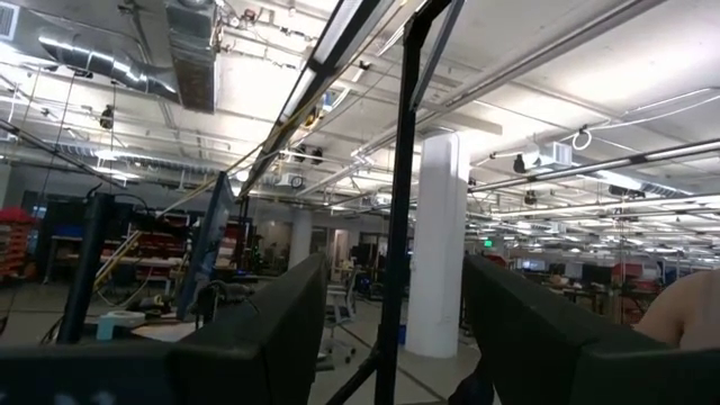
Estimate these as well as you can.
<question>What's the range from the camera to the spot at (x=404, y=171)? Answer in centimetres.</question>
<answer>74 cm.</answer>
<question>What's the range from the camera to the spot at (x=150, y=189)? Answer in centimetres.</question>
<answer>449 cm.</answer>
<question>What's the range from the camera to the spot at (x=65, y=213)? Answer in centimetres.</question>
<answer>389 cm.</answer>
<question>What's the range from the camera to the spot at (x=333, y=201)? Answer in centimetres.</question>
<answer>451 cm.</answer>
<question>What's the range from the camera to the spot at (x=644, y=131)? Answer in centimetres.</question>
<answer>314 cm.</answer>
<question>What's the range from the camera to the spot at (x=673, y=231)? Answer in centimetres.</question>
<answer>448 cm.</answer>
